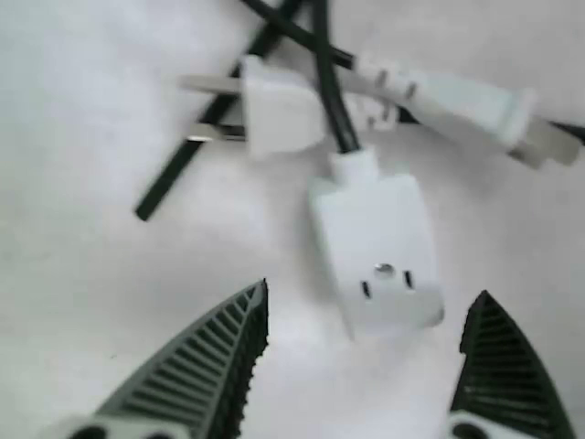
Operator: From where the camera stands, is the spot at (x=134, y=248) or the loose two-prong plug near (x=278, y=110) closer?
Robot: The loose two-prong plug near (x=278, y=110)
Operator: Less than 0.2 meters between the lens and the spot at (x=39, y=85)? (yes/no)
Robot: Yes
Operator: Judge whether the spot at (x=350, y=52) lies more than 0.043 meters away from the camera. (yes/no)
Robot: Yes
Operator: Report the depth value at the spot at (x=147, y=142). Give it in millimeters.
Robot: Around 110 millimeters
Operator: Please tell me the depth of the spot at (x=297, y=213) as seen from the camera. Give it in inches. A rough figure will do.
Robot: Around 5 inches
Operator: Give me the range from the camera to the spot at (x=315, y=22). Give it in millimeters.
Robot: Around 94 millimeters
